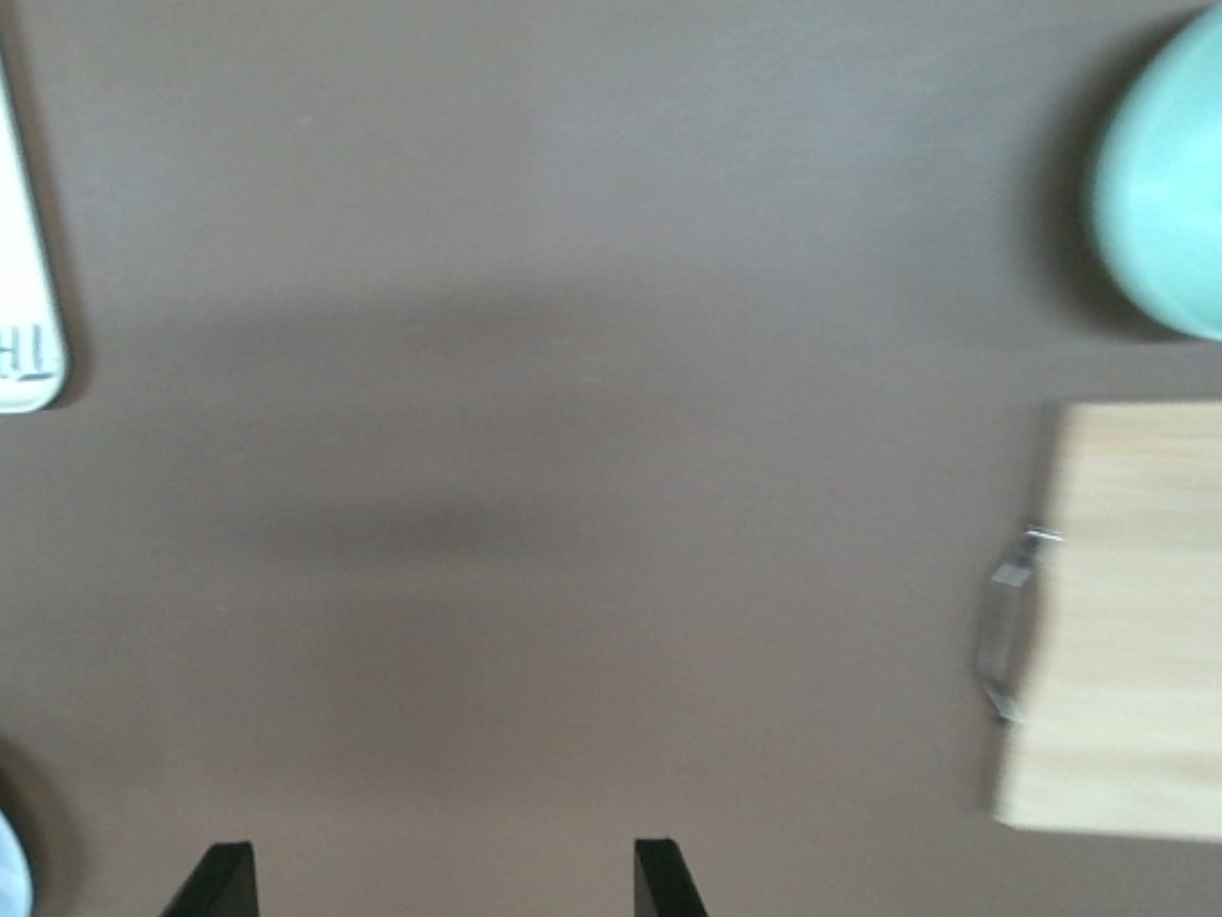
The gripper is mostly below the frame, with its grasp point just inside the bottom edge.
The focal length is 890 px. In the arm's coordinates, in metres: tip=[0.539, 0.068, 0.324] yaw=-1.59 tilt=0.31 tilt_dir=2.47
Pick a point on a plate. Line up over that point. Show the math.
Plate: at (1161, 195)
Going straight down, the gripper lands at: (593, 449)
Gap right in the picture ≈ 0.240 m
Gap up in the picture ≈ 0.124 m
Picture right, in the arm's axes = (cos(yaw), sin(yaw)) = (cos(-1.59), sin(-1.59)) = (-0.019, -1.000)
Picture up, in the arm's axes = (-sin(yaw), cos(yaw)) = (1.000, -0.019)
Move = gap right * picture right + gap up * picture up = 0.240 * (-0.019, -1.000) + 0.124 * (1.000, -0.019) = (0.119, -0.242) m
New position = tip + move = (0.539, 0.068) + (0.119, -0.242) = (0.658, -0.174) m
Distance to move = sqrt(0.119^2 + (-0.242)^2) = 0.270 m
Lined up to begin with (within 0.02 m)? 0.270 >= 0.02, so no
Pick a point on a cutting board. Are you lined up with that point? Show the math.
Cutting board: at (1120, 719)
Going straight down, the gripper lands at: (593, 449)
Gap right in the picture ≈ 0.281 m
Gap up in the picture ≈ -0.132 m
Picture right, in the arm's axes = (cos(yaw), sin(yaw)) = (cos(-1.59), sin(-1.59)) = (-0.019, -1.000)
Picture up, in the arm's axes = (-sin(yaw), cos(yaw)) = (1.000, -0.019)
Move = gap right * picture right + gap up * picture up = 0.281 * (-0.019, -1.000) + (-0.132) * (1.000, -0.019) = (-0.137, -0.278) m
New position = tip + move = (0.539, 0.068) + (-0.137, -0.278) = (0.402, -0.210) m
Distance to move = sqrt((-0.137)^2 + (-0.278)^2) = 0.310 m
Lined up (within 0.02 m)? 0.310 >= 0.02, so no
